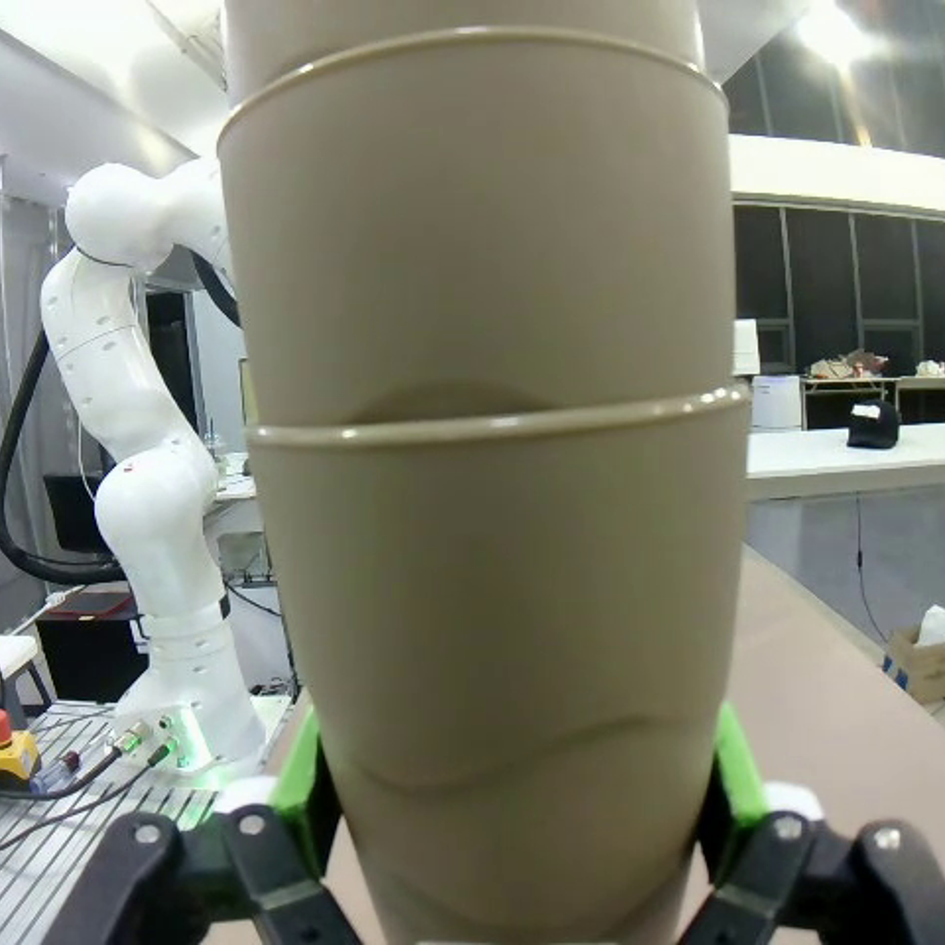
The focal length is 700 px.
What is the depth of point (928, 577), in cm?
292.6
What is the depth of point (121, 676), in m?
2.04
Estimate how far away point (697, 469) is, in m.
0.09
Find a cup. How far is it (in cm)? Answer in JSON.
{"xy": [512, 585], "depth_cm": 8.6}
